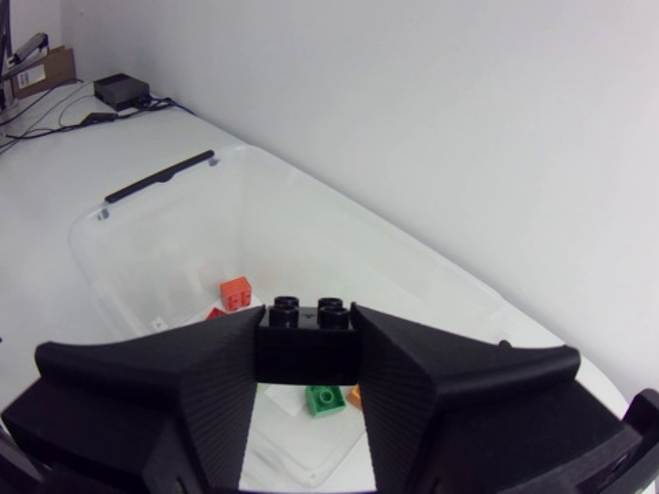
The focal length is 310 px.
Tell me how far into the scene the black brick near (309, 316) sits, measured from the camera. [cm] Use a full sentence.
The distance from the camera to the black brick near (309, 316) is 10.0 cm.
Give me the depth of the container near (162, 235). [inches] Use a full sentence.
From the viewpoint of this photo, the container near (162, 235) is 9.6 in away.
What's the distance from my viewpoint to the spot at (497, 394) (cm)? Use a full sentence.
The z-distance from the camera to the spot at (497, 394) is 4.2 cm.
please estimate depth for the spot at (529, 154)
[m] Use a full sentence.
Along the camera's viewing axis, the spot at (529, 154) is 0.347 m out.
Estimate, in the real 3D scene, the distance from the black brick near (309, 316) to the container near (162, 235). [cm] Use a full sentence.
Taking depth into account, the black brick near (309, 316) and the container near (162, 235) are 20.2 cm apart.
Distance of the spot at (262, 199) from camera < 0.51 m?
Yes.
